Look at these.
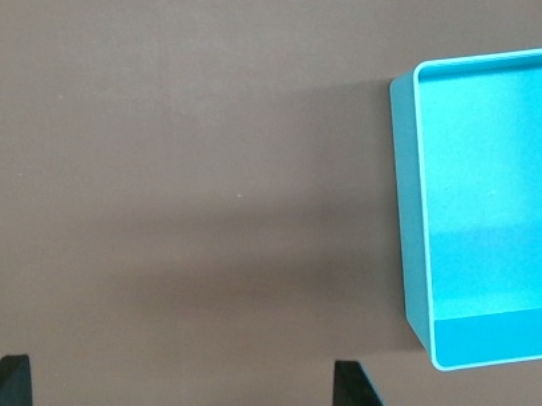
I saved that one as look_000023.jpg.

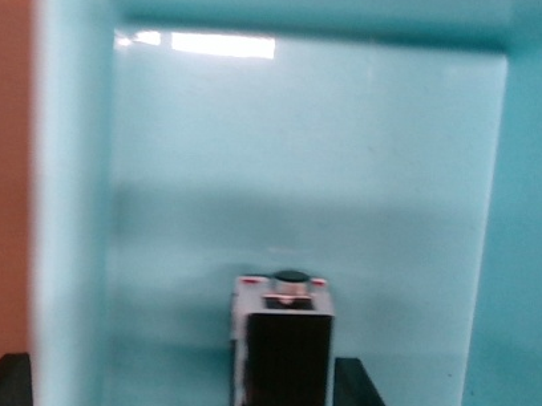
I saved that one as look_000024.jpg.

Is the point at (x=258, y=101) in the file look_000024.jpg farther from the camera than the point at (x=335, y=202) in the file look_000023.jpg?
No.
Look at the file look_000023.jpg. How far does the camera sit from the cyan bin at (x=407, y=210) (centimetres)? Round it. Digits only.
60
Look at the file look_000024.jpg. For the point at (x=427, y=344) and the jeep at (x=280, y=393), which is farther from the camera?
point at (x=427, y=344)
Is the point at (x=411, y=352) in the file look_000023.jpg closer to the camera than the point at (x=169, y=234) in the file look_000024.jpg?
No.
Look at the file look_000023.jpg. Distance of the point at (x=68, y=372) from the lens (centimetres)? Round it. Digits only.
63
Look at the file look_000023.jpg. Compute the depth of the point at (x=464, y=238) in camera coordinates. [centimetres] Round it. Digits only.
65
